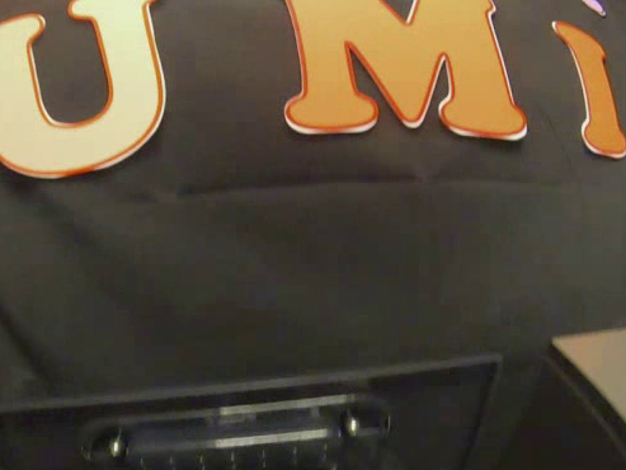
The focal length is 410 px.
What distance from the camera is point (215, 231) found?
0.53 meters

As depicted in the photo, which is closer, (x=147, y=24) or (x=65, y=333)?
(x=147, y=24)

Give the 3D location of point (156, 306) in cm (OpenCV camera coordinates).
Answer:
(-22.2, 11.5, 54.5)

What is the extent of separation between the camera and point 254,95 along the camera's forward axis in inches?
18.90

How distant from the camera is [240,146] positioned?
0.50 m

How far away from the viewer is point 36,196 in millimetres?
479

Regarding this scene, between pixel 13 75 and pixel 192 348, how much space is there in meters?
0.54

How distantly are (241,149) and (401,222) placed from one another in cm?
23.4

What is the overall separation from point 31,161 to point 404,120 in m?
0.50

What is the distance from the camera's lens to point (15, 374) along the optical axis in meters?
0.54

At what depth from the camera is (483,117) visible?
0.52m

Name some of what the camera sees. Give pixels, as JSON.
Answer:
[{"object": "washing machine lid", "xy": [239, 436]}]

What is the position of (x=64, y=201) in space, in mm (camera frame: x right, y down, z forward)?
(-331, -68, 487)

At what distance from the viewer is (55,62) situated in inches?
16.74

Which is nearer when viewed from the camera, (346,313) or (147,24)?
(147,24)

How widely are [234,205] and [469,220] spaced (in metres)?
0.33

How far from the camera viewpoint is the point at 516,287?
1.977 feet
